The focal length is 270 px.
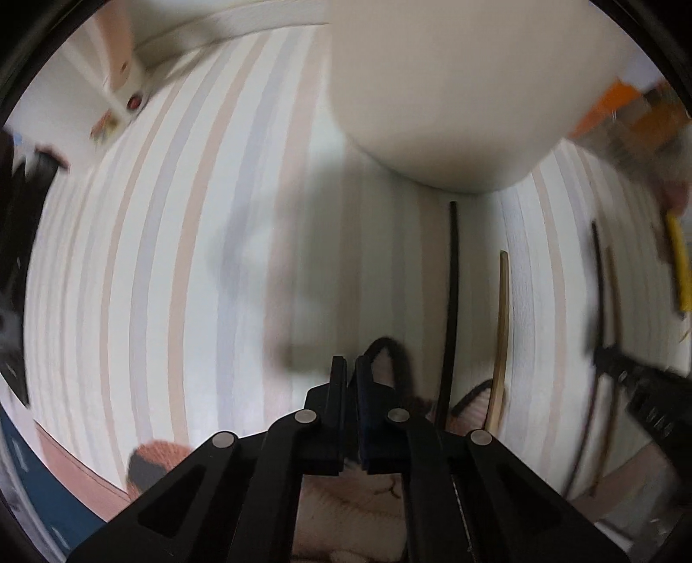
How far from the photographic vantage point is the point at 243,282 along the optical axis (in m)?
0.145

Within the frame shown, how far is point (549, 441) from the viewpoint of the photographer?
13.7 centimetres

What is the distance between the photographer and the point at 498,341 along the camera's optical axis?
5.78 inches

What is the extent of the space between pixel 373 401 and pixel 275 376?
2.80 inches

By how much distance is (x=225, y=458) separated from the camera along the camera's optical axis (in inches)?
2.23

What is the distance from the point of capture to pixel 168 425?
5.11 inches

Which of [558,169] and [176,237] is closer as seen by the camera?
[176,237]

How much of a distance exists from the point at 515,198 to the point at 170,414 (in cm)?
29.0

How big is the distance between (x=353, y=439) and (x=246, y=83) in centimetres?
29.0

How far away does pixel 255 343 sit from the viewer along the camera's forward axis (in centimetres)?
14.1

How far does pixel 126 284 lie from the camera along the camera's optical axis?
0.142 metres

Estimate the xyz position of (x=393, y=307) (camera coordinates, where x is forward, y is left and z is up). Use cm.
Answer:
(14.7, -2.5, -0.7)

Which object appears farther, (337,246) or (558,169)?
(558,169)

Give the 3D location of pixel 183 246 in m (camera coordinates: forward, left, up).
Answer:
(0.147, 0.108, 0.032)

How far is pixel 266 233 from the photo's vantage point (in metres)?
0.150

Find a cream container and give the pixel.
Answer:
(454, 87)

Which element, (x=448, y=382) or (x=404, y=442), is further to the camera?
(x=448, y=382)

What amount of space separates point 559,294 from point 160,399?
0.965ft
